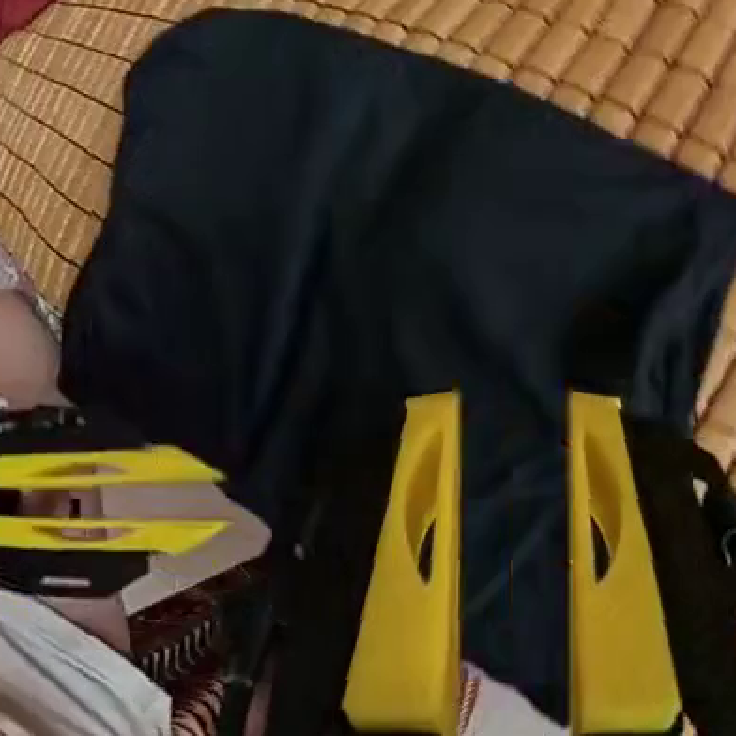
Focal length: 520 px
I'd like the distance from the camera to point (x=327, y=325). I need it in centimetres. Approx. 27.0 cm.
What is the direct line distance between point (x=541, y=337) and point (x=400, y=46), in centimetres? Approx. 18.0 cm.
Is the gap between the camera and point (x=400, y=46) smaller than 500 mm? Yes.
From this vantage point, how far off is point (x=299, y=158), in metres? Approx. 0.283 m.
